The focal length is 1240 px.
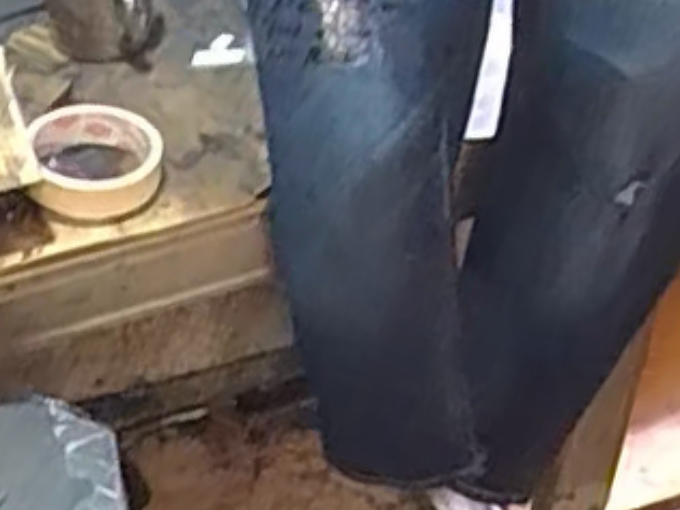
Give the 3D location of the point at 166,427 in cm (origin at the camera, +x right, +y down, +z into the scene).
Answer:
(-23.4, 23.2, 166.1)

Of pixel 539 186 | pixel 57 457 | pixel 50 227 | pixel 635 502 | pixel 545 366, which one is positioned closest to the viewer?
pixel 57 457

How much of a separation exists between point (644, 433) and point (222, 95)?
99.7cm

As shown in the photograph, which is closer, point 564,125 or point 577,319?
point 564,125

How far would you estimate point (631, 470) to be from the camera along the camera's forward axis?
1.660 meters

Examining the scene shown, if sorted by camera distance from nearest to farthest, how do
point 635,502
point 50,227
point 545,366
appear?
point 50,227
point 545,366
point 635,502

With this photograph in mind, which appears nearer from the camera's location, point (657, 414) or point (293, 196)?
point (293, 196)

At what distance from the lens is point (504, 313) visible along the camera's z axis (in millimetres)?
936

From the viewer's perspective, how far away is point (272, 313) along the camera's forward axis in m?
1.652

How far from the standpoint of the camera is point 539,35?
754 millimetres

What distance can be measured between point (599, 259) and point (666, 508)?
86.2 cm

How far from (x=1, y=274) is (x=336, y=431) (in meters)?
0.381

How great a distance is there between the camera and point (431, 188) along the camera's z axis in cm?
76.0

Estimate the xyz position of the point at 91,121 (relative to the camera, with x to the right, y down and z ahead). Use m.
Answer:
(-0.168, -0.090, 0.828)

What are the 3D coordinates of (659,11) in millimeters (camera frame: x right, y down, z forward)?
(186, -142, 742)

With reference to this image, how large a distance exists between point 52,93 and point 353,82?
0.264 meters

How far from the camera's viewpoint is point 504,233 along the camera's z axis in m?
0.892

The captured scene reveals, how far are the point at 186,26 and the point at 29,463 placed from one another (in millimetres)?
476

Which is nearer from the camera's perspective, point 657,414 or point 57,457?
point 57,457

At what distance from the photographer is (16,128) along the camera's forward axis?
2.542 ft

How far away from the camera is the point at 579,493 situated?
1.257m

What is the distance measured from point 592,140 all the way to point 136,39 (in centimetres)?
34.1

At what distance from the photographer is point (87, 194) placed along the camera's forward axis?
77.8cm
